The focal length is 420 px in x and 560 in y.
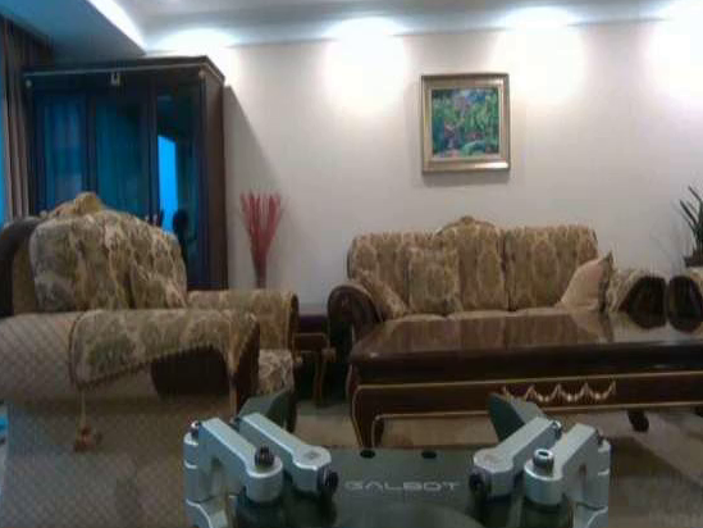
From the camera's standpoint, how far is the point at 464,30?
3.67m

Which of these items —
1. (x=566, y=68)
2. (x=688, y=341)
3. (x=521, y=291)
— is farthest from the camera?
(x=566, y=68)

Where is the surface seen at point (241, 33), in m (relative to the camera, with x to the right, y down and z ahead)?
(-0.996, -1.568, 3.799)

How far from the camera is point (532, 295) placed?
3235 millimetres

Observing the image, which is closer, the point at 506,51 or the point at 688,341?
the point at 688,341

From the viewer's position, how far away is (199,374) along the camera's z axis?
4.578 ft

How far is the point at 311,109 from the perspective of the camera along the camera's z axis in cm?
376.7

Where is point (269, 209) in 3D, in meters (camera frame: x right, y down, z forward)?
(-0.721, -0.364, 3.708)

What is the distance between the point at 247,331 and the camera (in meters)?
1.49

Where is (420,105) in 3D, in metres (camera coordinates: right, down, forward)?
(0.622, -1.064, 3.690)

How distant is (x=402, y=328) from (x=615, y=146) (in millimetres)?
2655

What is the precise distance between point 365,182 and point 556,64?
1867mm

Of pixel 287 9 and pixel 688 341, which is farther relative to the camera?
pixel 287 9

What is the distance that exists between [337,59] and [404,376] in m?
2.72

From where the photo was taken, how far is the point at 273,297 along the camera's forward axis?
2.37 meters

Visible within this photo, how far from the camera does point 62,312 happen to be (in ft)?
5.09

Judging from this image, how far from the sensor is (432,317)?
9.690 feet

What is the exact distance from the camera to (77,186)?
347.1cm

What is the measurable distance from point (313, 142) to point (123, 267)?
7.241ft

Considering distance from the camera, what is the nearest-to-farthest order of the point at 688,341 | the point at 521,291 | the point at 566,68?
the point at 688,341 < the point at 521,291 < the point at 566,68

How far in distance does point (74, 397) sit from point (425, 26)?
11.069ft

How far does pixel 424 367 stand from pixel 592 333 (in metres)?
0.79

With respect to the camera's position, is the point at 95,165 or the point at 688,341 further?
the point at 95,165
